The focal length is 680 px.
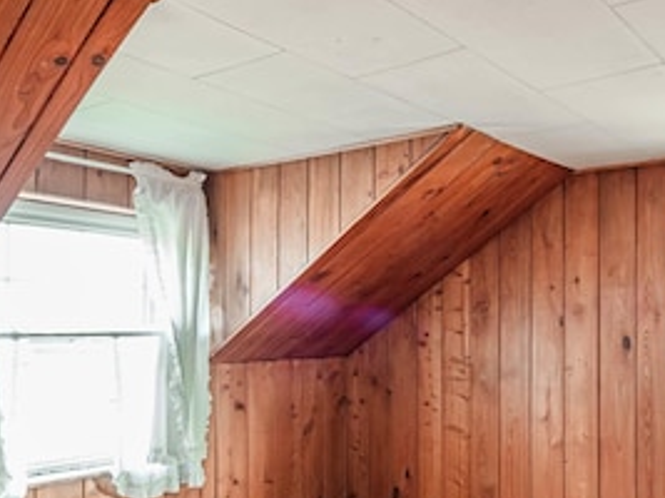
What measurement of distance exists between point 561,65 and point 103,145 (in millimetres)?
2103

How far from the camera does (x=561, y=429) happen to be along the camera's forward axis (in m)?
3.27

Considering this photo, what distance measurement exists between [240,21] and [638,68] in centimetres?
114

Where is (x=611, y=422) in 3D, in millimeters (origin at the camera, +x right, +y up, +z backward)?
(1374, -851, -3080)

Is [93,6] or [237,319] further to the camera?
[237,319]

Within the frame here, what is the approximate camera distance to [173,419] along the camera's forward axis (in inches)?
136

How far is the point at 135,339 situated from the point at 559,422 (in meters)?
2.09

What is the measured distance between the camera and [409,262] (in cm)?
351

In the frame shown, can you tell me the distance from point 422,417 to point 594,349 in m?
1.16

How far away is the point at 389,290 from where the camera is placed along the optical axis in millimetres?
3724

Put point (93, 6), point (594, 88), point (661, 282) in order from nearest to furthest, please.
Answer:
point (93, 6) → point (594, 88) → point (661, 282)

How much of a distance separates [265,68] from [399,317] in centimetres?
215

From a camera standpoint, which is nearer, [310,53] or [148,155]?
[310,53]

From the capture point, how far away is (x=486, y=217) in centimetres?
343

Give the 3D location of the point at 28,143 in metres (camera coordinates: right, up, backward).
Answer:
(-0.78, 0.27, -2.14)

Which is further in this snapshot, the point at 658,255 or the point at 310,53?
the point at 658,255

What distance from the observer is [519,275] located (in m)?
3.53

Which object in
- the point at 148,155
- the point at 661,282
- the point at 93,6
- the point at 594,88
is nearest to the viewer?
the point at 93,6

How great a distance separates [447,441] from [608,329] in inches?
46.6

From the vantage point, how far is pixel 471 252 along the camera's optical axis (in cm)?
373

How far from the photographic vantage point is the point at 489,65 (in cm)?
209

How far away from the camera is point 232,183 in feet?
12.0

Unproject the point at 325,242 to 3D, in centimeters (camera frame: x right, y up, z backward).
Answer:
(0, 1, -311)
